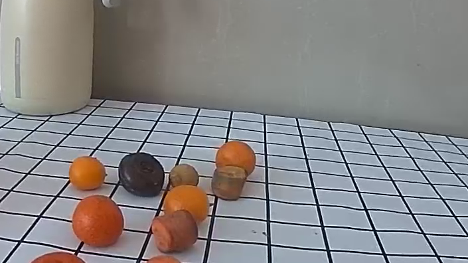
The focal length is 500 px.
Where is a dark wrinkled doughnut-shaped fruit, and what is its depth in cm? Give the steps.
Pixel: (141, 171)
Opposite edges: (119, 174), (164, 174)
Apparent size = 164 − 119 = 45 px
True size ≈ 4.2 cm
Distance = focal length × true size ÷ apparent size = 500 × 4.2 ÷ 45 = 46.7 cm
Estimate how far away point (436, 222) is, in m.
0.450
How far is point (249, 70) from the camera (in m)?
0.729
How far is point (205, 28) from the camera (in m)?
0.711
